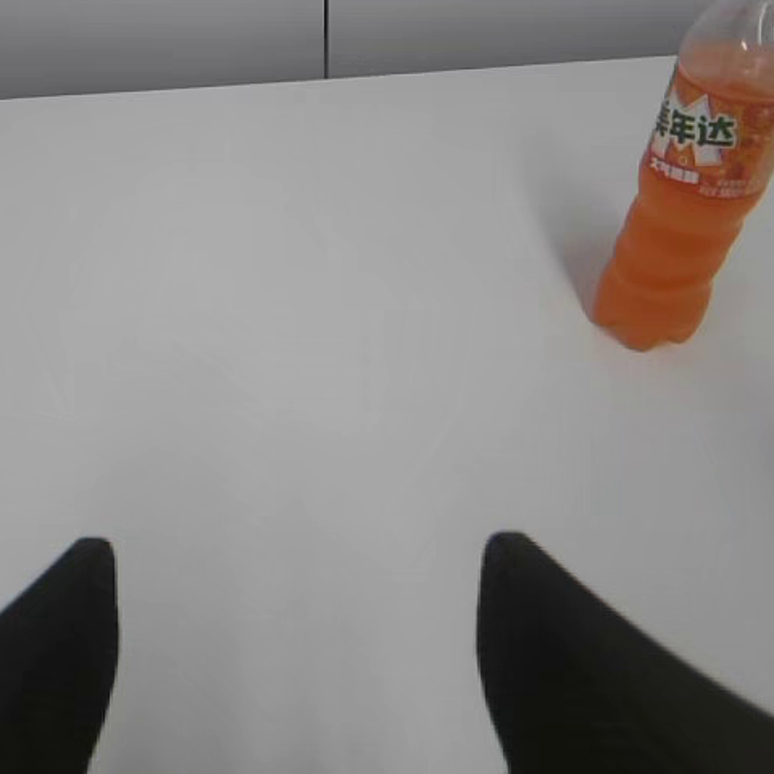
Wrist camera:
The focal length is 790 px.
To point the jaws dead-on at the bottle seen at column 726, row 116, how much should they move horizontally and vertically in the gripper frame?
20.2 cm right / 4.8 cm up
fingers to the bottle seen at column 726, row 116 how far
around 35.6 cm
